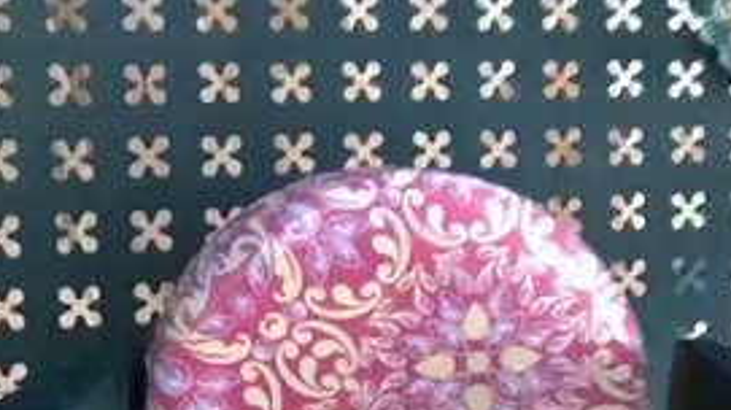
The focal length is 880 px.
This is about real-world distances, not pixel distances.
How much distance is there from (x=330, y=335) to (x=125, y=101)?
0.06 metres

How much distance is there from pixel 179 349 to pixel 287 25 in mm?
59

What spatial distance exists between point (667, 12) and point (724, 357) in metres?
0.07

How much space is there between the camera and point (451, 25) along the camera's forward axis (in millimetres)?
139

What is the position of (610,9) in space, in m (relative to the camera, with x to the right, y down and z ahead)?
(0.040, -0.032, 0.144)

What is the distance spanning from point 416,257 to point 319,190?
13 millimetres

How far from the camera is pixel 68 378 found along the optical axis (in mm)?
91

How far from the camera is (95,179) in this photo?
0.13m

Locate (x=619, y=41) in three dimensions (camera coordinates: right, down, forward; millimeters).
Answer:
(41, -26, 144)

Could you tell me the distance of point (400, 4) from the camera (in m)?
0.14

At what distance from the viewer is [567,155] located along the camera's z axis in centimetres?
14.3

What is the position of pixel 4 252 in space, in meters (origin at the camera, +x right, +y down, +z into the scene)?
(-0.054, 0.007, 0.129)

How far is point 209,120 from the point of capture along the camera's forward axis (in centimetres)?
13.4

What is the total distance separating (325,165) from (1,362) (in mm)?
57

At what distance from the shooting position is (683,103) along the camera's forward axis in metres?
0.15

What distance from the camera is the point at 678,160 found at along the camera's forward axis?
5.76 inches

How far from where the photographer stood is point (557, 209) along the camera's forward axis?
0.14m
